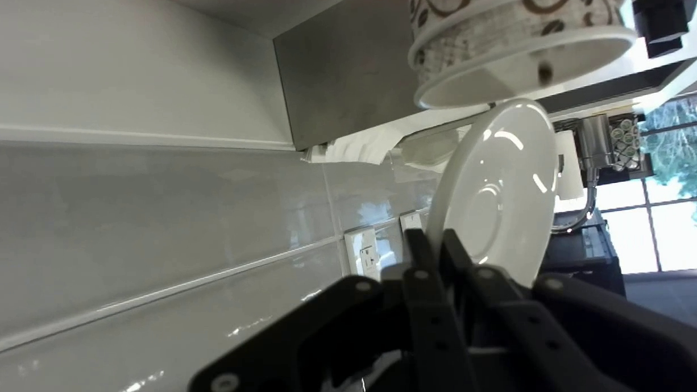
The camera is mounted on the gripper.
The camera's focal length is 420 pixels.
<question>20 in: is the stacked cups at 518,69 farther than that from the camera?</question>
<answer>no</answer>
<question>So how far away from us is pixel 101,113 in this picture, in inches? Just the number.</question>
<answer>10.3</answer>
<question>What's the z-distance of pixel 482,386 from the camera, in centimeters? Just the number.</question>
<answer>8.3</answer>
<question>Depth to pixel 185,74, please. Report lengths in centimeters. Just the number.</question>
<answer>31.4</answer>
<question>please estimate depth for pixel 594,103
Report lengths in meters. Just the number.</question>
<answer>1.260</answer>
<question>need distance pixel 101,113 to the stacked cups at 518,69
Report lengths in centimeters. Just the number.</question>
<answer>24.2</answer>
